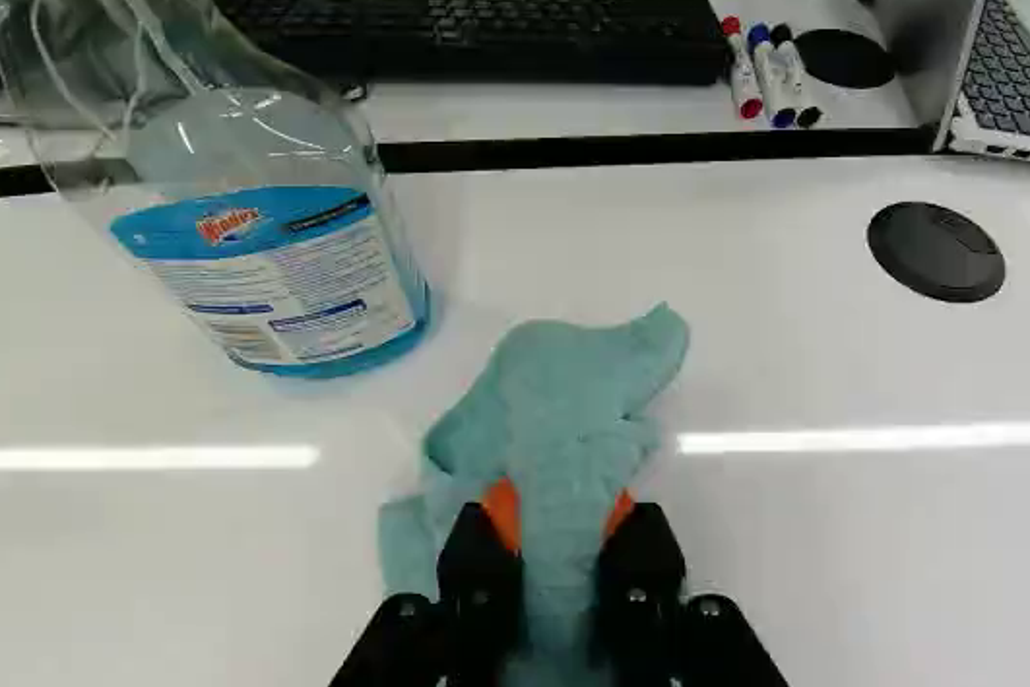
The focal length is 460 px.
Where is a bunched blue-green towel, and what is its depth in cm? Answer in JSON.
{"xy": [565, 396], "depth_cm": 15.7}
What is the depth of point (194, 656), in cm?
19.9
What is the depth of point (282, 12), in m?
0.368
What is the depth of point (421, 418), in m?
0.252
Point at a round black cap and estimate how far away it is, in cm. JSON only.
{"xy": [939, 251], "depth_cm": 30.9}
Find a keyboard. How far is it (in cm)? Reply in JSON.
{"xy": [482, 33], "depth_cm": 35.9}
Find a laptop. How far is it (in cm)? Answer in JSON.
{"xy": [1023, 74], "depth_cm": 37.2}
